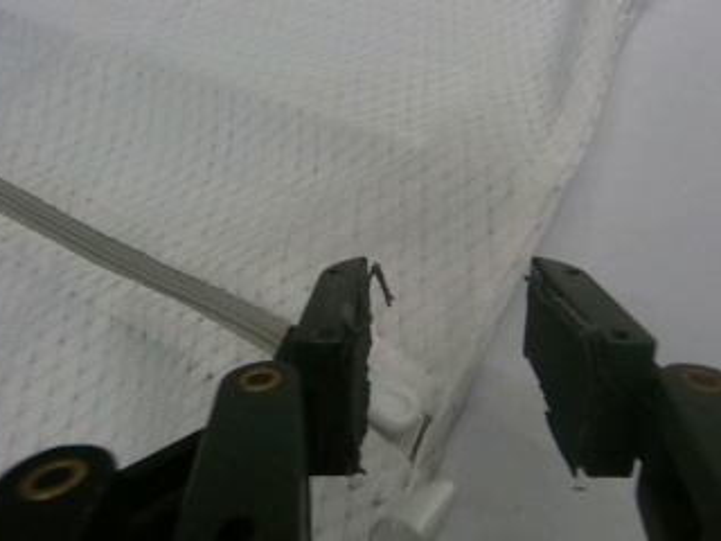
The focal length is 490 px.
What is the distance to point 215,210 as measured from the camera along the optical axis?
17.1 cm

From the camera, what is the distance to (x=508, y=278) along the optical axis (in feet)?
0.464

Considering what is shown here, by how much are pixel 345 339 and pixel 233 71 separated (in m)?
0.166

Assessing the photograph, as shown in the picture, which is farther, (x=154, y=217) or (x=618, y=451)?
(x=154, y=217)

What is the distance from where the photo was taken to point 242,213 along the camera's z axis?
6.64 inches

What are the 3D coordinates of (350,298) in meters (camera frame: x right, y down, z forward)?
(-0.002, 0.005, 0.085)

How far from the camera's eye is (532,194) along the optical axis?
15.9cm

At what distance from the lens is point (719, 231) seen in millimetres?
153

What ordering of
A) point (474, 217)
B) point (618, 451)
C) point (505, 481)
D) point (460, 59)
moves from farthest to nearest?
point (460, 59), point (474, 217), point (505, 481), point (618, 451)

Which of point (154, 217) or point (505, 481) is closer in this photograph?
point (505, 481)

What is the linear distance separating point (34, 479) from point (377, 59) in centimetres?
19.1

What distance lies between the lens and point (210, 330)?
0.421 feet

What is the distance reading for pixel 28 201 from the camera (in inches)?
7.00

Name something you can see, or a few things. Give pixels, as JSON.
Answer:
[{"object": "mesh cloth", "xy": [212, 134]}]

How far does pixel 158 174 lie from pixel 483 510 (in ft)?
0.499

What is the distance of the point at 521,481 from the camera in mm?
122

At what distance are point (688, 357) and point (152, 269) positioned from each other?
0.160 metres

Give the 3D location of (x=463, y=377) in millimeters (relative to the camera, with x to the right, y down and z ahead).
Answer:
(29, 30, 134)
